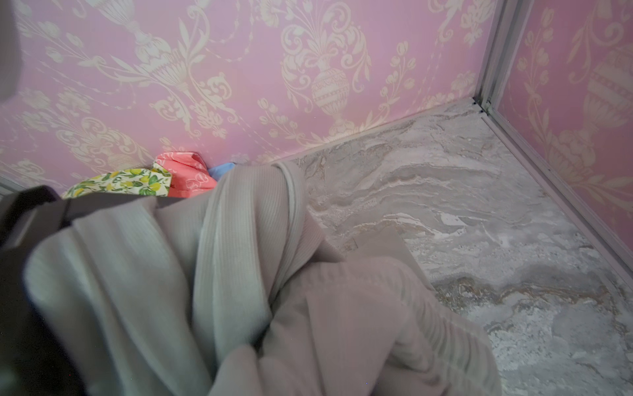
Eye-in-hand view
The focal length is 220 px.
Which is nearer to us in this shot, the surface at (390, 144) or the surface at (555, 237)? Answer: The surface at (555, 237) is closer to the camera.
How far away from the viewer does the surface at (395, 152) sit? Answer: It's 46.7cm away.
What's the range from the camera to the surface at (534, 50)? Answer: The camera is 37.3cm from the surface at (534, 50).
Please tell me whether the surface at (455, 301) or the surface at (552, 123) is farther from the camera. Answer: I think the surface at (552, 123).
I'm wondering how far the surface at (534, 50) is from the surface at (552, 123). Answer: The distance is about 11.8cm.
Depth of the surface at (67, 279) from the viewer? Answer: Estimated at 6.1cm.
